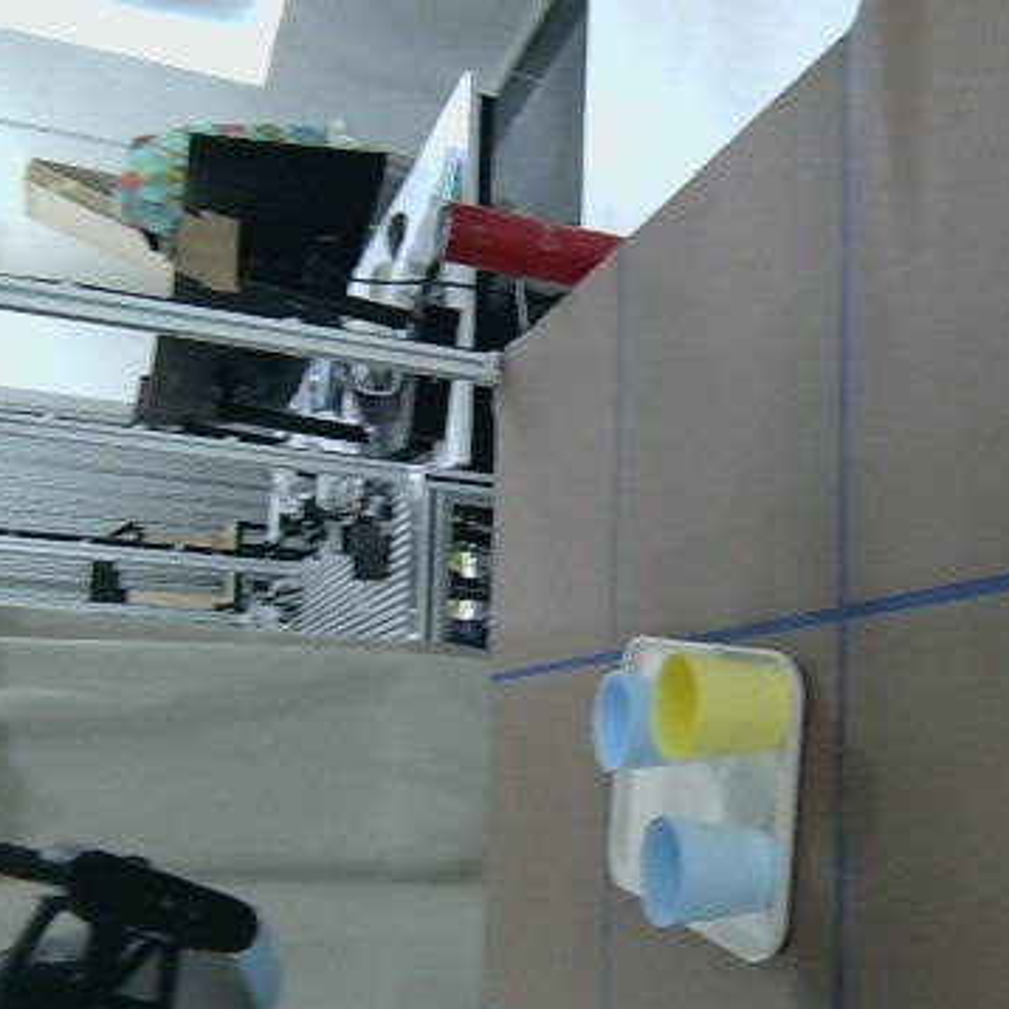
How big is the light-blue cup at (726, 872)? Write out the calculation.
True size ~ 9.3 cm
Endpoints: (644, 872), (776, 872)
Size in pixels = 776 - 644 = 132 px
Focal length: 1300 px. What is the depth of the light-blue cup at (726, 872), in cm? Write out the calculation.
Distance from the camera = focal length * true size / size in pixels = 1300 * 9.3 / 132 = 91.6 cm
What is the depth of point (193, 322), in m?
1.46
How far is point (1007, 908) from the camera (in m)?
0.69
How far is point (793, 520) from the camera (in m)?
0.92
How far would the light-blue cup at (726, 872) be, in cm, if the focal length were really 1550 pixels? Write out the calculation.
Distance from the camera = focal length * true size / size in pixels = 1550 * 9.3 / 132 = 109.2 cm
